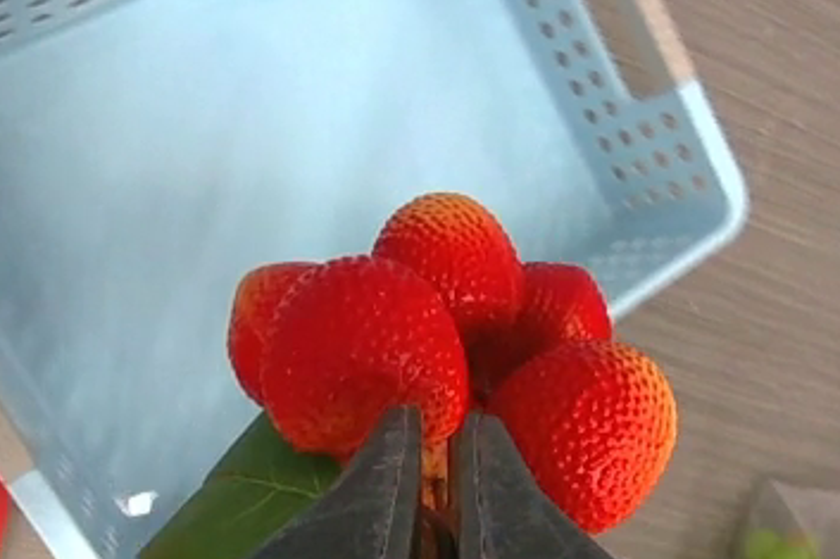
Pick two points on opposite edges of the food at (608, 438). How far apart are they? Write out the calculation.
True size ≈ 3.2 cm
Edge pixels: (547, 349), (646, 495)
Size in the image = √((646 − 547)² + (495 − 349)²) = 176 px
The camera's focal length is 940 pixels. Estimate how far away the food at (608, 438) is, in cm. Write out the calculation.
Distance = focal length × true size / size in the image = 940 × 3.2 / 176 = 17.1 cm
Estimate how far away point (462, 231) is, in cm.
18.9
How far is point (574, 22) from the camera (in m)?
0.41
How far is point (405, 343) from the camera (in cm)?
15.8
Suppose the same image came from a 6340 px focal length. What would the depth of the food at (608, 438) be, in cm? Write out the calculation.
Distance = focal length × true size / size in the image = 6340 × 3.2 / 176 = 115.3 cm
